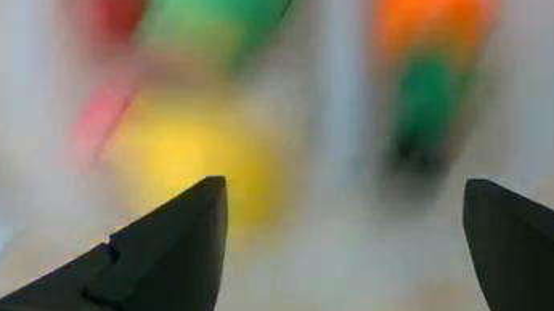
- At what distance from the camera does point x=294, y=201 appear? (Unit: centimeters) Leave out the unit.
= 20.5
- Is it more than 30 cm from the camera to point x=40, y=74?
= Nope
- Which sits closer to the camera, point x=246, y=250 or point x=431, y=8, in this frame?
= point x=431, y=8
